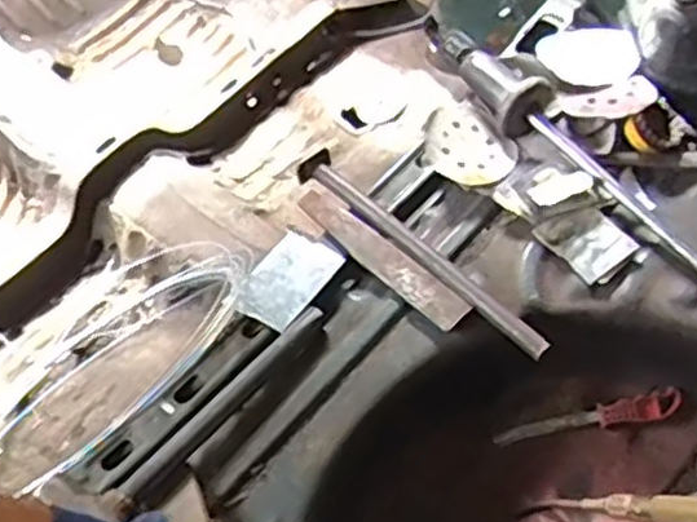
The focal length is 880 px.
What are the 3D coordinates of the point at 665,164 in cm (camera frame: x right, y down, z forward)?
(36.5, -11.1, 99.9)

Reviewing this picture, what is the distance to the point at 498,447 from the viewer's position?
1.019 m

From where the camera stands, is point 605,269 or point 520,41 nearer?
point 605,269

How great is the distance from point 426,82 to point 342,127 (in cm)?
15.9

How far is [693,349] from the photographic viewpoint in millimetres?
925

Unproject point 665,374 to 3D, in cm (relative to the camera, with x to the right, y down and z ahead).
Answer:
(35.8, 12.8, 96.5)

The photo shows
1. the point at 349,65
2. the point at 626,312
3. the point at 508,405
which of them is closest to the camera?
the point at 626,312

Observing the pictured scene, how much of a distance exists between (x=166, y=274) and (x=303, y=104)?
1.352 feet

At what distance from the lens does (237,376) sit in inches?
37.59

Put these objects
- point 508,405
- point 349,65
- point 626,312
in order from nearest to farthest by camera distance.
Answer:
1. point 626,312
2. point 508,405
3. point 349,65

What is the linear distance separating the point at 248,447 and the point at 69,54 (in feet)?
3.844

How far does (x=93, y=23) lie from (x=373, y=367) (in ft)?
4.002

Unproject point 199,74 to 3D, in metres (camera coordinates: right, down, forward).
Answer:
(-0.284, -0.357, 1.734)

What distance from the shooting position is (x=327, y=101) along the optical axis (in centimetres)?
152.8

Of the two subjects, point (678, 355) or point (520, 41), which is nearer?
point (678, 355)

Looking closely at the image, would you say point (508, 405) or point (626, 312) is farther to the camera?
point (508, 405)

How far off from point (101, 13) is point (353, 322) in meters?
1.165

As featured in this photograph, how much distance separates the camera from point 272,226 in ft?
4.325

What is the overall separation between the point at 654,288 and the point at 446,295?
228 mm

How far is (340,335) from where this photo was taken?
3.200 feet

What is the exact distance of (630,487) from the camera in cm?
93.7

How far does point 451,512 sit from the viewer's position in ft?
3.336

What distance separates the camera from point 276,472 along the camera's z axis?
0.882 m
